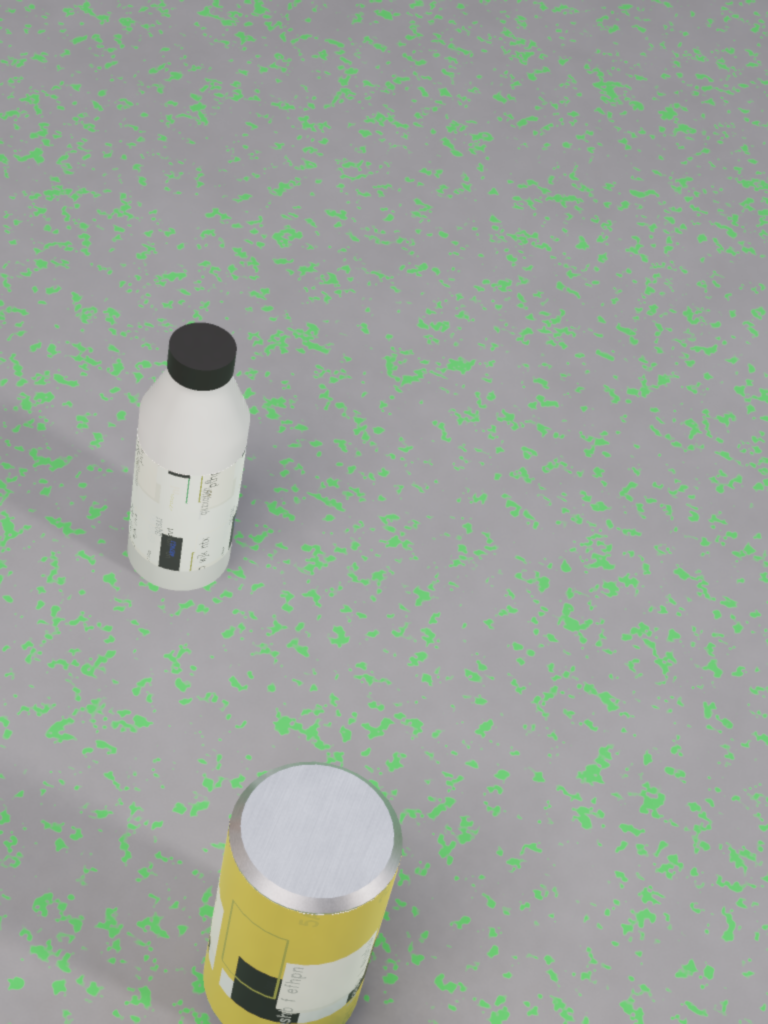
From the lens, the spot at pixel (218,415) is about 88.0 centimetres away.
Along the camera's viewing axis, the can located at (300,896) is 72.1 centimetres out.
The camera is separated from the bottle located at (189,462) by 88.8 centimetres.
